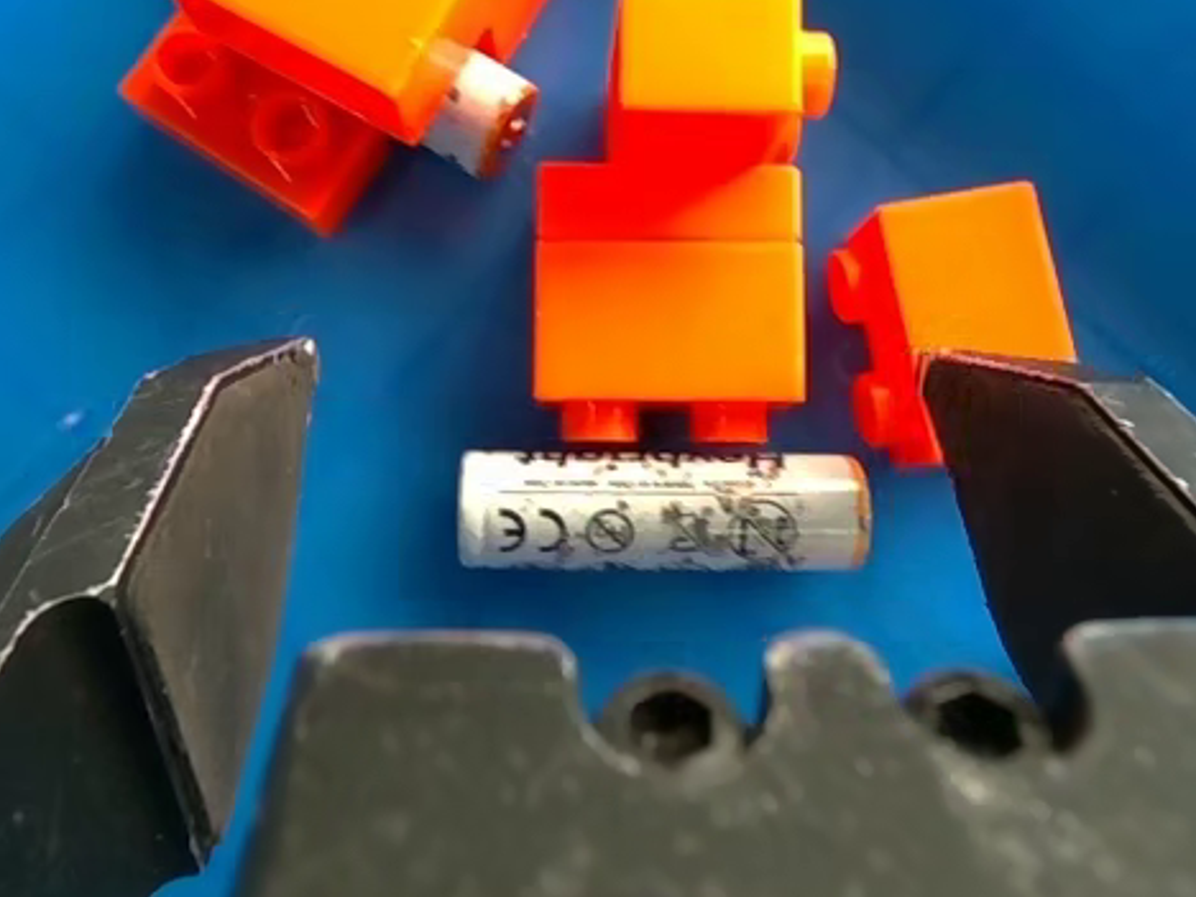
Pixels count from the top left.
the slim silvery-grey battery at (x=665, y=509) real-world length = 4.7cm.
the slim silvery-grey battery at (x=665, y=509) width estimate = 1.3cm.
